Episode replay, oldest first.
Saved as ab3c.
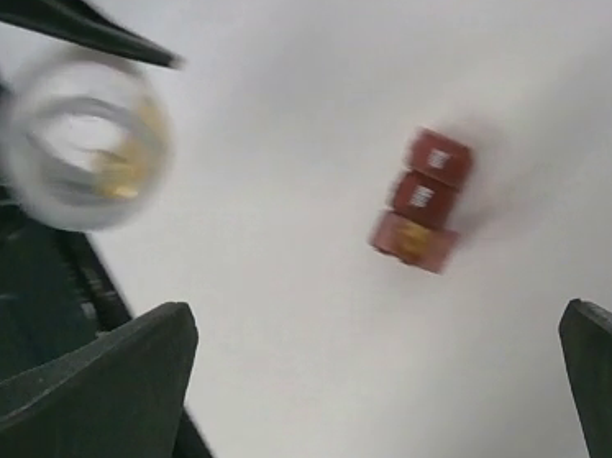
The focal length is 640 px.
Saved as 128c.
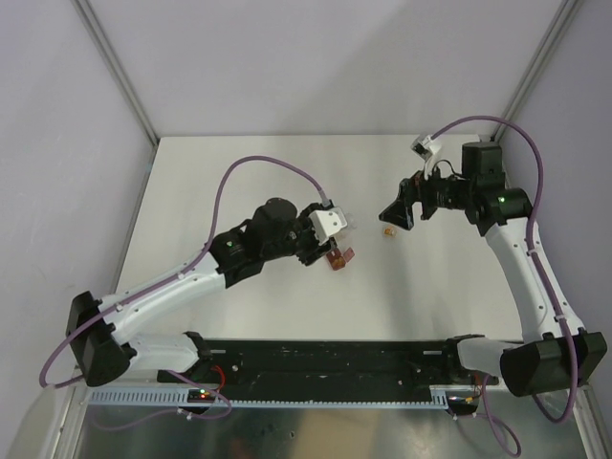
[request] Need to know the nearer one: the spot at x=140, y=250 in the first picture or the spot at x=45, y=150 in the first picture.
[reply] spot at x=45, y=150 in the first picture
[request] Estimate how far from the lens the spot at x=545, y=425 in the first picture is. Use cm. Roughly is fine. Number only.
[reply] 37
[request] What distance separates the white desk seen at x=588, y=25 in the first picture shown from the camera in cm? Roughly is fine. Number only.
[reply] 42
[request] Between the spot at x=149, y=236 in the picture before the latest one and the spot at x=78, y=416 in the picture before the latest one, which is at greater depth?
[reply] spot at x=149, y=236 in the picture before the latest one
